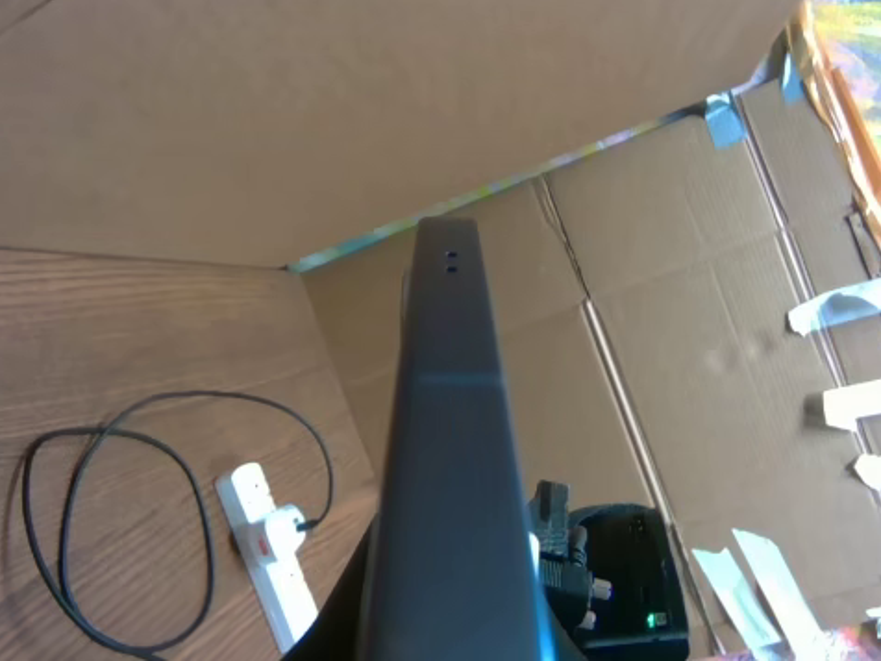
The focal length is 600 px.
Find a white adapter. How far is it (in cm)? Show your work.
Location: (269, 537)
Edge pixels: (247, 565), (300, 544)
Size in pixels = √((300 - 247)² + (565 - 544)²) = 57 px
True size ≈ 6.1 cm
Distance = focal length × true size / size in pixels = 600 × 6.1 / 57 = 64.2 cm
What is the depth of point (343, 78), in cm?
45.6
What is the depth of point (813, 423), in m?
0.89
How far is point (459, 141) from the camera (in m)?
0.69
